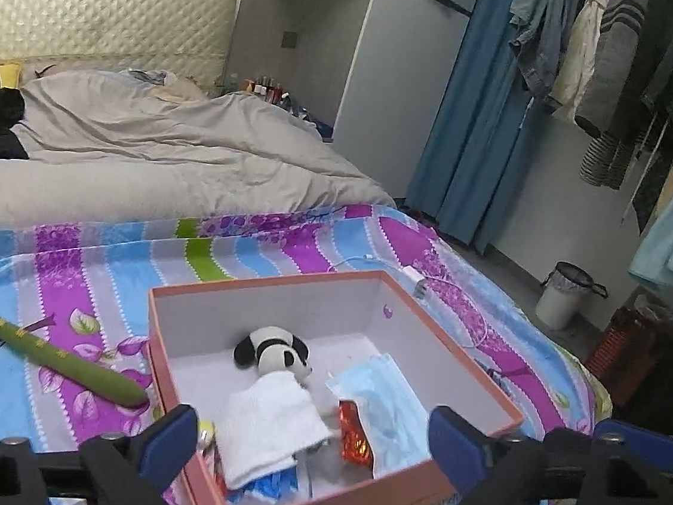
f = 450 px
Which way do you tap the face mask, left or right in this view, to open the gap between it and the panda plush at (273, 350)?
right
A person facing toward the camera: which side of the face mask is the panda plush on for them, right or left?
right
